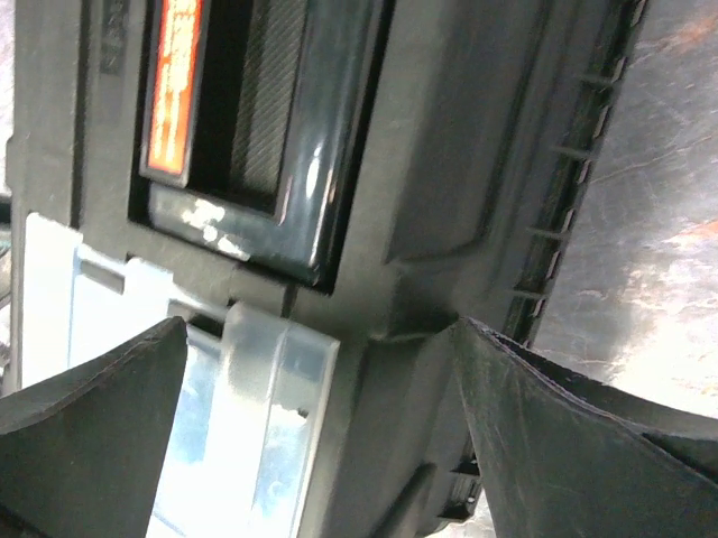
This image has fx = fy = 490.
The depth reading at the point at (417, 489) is 0.186 m.
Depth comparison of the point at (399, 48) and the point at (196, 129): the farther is the point at (196, 129).
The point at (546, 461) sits 0.089 m from the camera.
